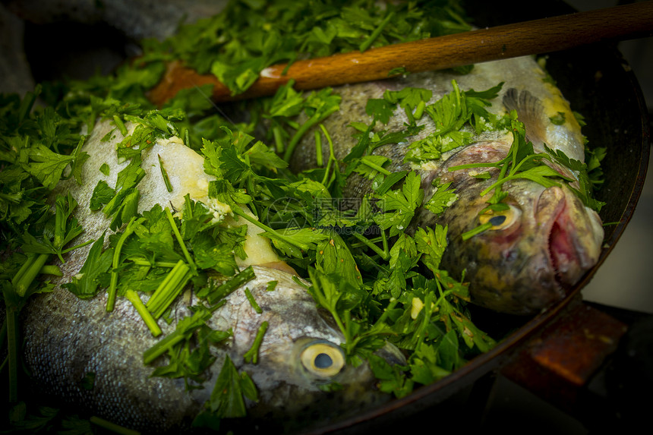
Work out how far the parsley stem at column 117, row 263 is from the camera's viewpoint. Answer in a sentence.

The parsley stem at column 117, row 263 has a depth from the camera of 19.3 cm.

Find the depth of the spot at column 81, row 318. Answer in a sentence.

The camera is separated from the spot at column 81, row 318 by 19.4 cm.

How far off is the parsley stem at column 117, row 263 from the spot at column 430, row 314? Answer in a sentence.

The vector from the spot at column 430, row 314 to the parsley stem at column 117, row 263 has a length of 11.5 cm.

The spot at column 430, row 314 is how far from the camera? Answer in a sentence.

The image puts the spot at column 430, row 314 at a depth of 18.9 cm.

